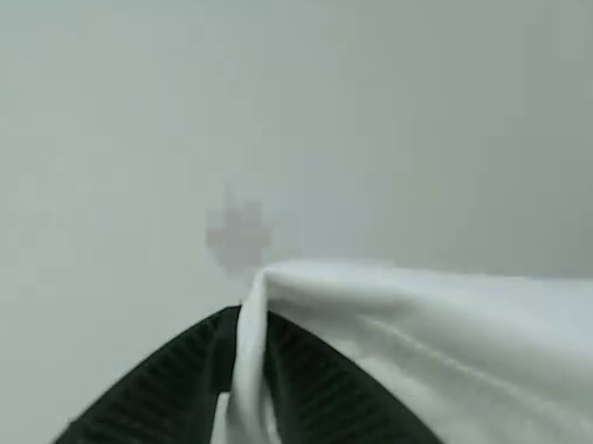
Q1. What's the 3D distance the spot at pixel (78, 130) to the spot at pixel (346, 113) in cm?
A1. 17.0 centimeters

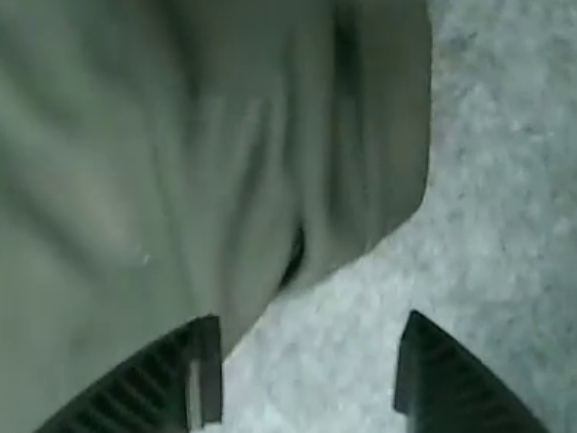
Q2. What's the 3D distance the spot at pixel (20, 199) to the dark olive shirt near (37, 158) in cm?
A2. 1.1 centimeters

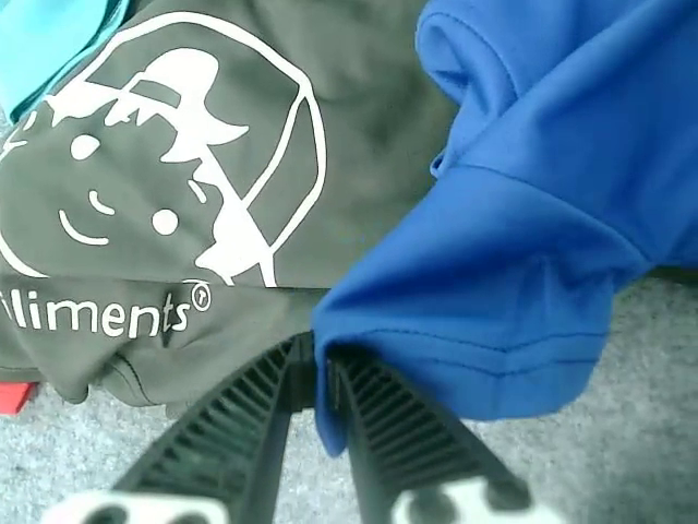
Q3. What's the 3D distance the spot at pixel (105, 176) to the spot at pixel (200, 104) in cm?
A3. 4.3 centimeters

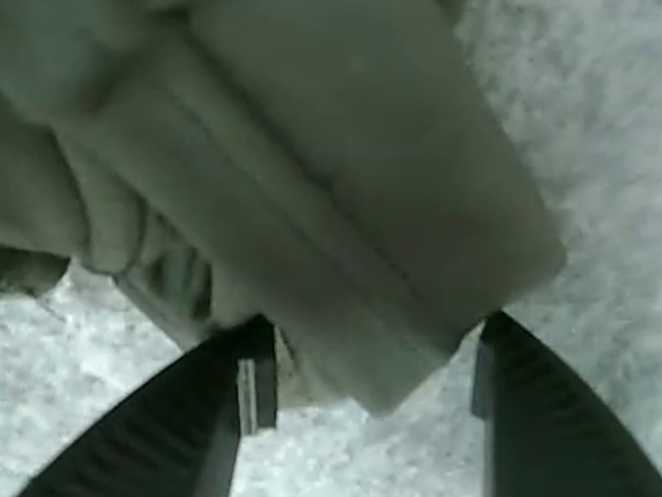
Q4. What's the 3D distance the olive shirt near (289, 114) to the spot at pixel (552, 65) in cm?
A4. 4.3 centimeters

